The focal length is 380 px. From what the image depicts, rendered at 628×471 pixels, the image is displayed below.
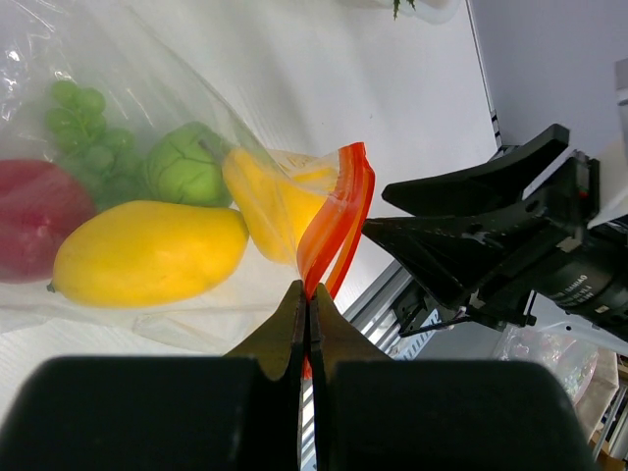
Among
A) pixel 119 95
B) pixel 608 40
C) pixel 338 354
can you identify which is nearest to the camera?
pixel 338 354

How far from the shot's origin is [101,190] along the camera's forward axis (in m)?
0.28

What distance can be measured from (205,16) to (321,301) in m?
0.31

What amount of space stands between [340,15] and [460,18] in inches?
8.80

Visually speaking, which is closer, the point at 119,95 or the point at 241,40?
the point at 119,95

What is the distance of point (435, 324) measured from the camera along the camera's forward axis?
612 millimetres

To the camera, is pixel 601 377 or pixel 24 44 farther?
pixel 601 377

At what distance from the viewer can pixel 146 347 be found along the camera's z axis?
0.34 meters

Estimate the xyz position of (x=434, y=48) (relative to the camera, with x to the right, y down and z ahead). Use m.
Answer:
(0.159, -0.255, 0.507)

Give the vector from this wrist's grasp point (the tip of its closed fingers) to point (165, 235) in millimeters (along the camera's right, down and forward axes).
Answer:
(-89, -21, 81)

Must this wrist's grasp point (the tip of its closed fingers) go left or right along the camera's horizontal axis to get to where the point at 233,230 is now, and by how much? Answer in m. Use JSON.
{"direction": "left", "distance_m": 0.053}

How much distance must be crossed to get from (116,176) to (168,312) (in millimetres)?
128

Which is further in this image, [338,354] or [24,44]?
[24,44]

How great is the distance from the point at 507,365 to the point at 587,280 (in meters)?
0.23

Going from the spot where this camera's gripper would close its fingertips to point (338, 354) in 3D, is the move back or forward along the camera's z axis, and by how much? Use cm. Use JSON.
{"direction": "back", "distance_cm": 7.1}

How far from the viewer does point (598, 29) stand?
1.662ft

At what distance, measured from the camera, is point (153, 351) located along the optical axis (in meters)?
0.35

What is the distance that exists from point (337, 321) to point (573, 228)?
0.15m

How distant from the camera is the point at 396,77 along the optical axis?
1.553 ft

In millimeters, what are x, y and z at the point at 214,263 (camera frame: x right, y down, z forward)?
(-65, 16, 247)

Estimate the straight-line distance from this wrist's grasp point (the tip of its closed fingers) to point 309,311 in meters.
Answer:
0.04

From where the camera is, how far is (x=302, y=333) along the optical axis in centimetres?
9.2

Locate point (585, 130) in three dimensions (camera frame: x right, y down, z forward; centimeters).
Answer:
(42.8, -17.1, 59.9)

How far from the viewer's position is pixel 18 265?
0.820 ft

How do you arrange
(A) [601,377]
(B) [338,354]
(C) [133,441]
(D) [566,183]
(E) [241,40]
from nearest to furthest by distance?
(C) [133,441]
(B) [338,354]
(D) [566,183]
(E) [241,40]
(A) [601,377]

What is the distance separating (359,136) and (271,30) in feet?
0.50

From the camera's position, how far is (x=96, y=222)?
238 mm
